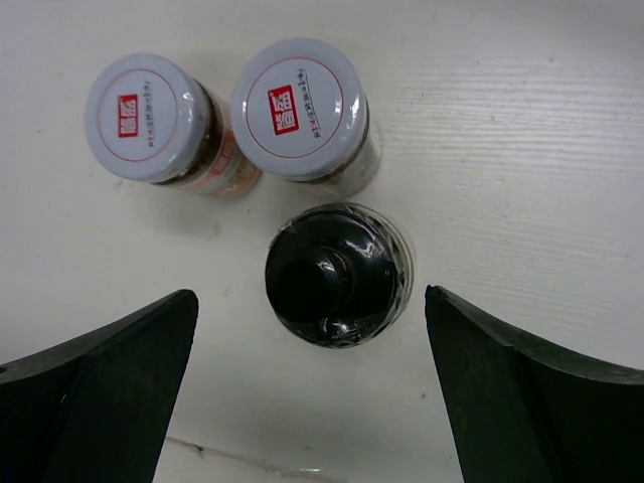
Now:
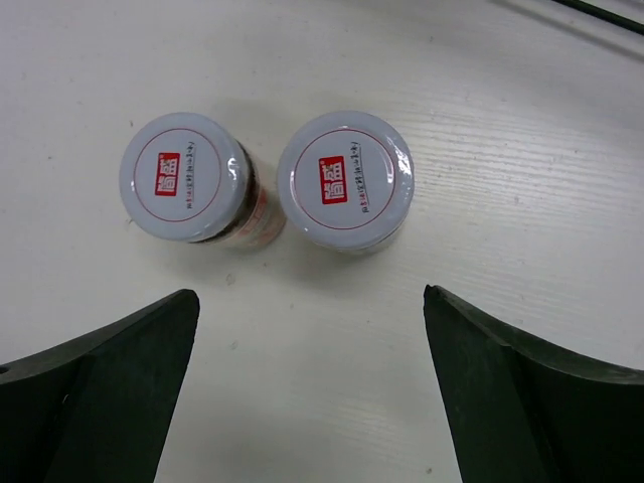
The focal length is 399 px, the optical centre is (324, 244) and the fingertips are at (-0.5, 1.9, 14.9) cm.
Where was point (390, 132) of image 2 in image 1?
[337, 55]
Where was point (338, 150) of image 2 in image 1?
[286, 79]
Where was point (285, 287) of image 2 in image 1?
[269, 232]
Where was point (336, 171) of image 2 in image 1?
[285, 101]
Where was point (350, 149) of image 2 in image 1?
[297, 77]
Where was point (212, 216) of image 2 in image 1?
[174, 152]
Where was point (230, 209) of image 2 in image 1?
[191, 144]
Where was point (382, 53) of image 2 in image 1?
out of view
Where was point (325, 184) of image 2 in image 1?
[276, 115]
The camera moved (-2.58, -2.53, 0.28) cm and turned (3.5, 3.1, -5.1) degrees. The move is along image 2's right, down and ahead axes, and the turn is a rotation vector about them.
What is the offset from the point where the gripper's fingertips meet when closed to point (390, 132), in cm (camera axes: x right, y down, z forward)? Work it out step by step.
Match in image 1: (337, 55)
Lens distortion: small
Without the rotation = (337, 55) rotated by (-3.5, -3.1, 5.1) degrees = (331, 85)
Shift in x = 331 - 390 = -59 px
Pixels from centre = 331 - 324 = 7 px
Depth = (focal length · move right - pixels from centre · move ahead) / shift = (399 · (-2.58) - 7 · 0.28) / (-59) = (-1029.42 - 1.96) / (-59) = -1031.38 / (-59) = 17.5 cm
Right of the camera = (x - centre x) · depth / focal length = (390 - 324) · 17.5 / 399 = 2.9 cm
Down from the camera = (y - centre y) · depth / focal length = (132 - 244) · 17.5 / 399 = -4.9 cm
From the fingertips = (right, down, depth) - fingertips = (2.9, -4.9, 17.5) - (-0.5, 1.9, 14.9) = (3.4, -6.8, 2.6) cm
Between the fingers? no
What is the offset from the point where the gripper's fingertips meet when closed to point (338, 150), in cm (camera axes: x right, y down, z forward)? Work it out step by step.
Match in image 1: (286, 79)
Lens distortion: small
Without the rotation = (286, 79) rotated by (-3.5, -3.1, 5.1) degrees = (279, 102)
Shift in x = 279 - 338 = -59 px
Pixels from centre = 279 - 324 = -45 px
Depth = (focal length · move right - pixels from centre · move ahead) / shift = (399 · (-2.58) - (-45) · 0.28) / (-59) = (-1029.42 - (-12.6)) / (-59) = -1016.82 / (-59) = 17.2 cm
Right of the camera = (x - centre x) · depth / focal length = (338 - 324) · 17.2 / 399 = 0.6 cm
Down from the camera = (y - centre y) · depth / focal length = (150 - 244) · 17.2 / 399 = -4.1 cm
From the fingertips = (right, down, depth) - fingertips = (0.6, -4.1, 17.2) - (-0.5, 1.9, 14.9) = (1.1, -6.0, 2.3) cm
Between the fingers? no
